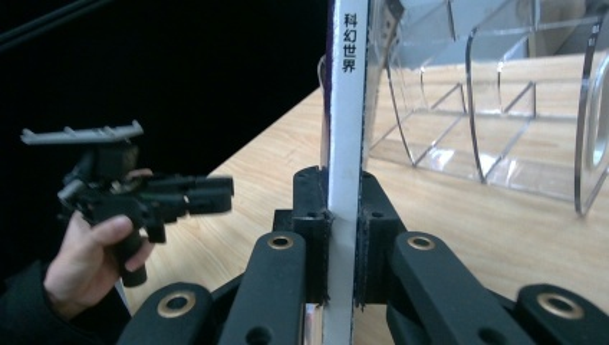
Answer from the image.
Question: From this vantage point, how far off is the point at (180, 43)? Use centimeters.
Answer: 125.9 cm.

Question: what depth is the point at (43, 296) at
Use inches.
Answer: 11.3 in.

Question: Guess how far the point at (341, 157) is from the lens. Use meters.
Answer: 0.078 m.

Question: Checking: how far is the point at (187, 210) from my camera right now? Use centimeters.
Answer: 29.5 cm.

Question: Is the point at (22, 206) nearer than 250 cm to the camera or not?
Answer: Yes.

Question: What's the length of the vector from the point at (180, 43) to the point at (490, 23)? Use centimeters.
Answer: 126.3 cm.

